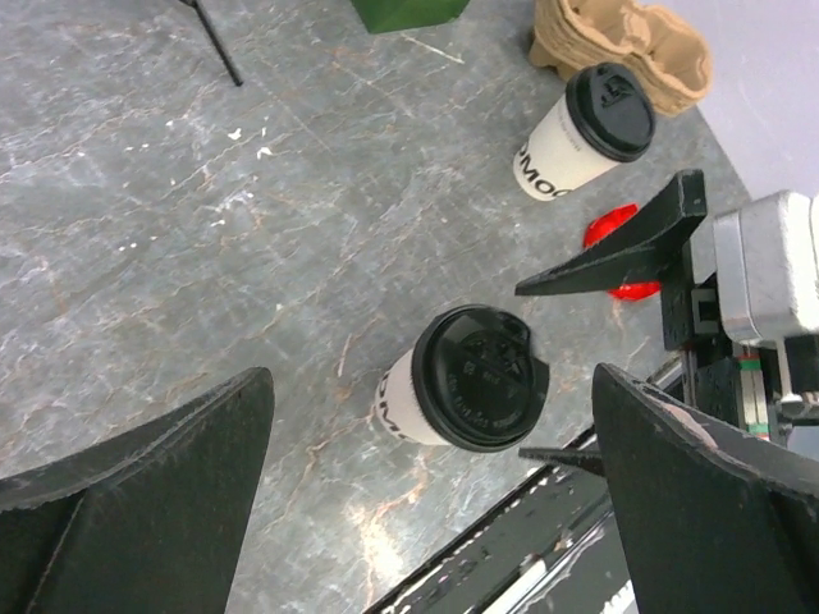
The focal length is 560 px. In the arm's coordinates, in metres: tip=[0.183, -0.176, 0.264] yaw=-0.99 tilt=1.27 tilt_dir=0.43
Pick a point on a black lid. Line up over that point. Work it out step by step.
Black lid: pixel (611, 109)
Where the gripper would land: (267, 458)
Error right in the picture: about 0.229 m
Error up in the picture: about 0.278 m
Picture right, in the arm's axes = (cos(yaw), sin(yaw)) = (cos(-0.99), sin(-0.99)) = (0.549, -0.836)
Picture up, in the arm's axes = (-sin(yaw), cos(yaw)) = (0.836, 0.549)
Move = error right * picture right + error up * picture up = 0.229 * (0.549, -0.836) + 0.278 * (0.836, 0.549) = (0.358, -0.039) m
Goal = tip + move = (0.183, -0.176) + (0.358, -0.039) = (0.541, -0.215) m
Distance to move = sqrt(0.358^2 + (-0.039)^2) = 0.360 m
Lined up to begin with (within 0.02 m)? 0.360 >= 0.02, so no
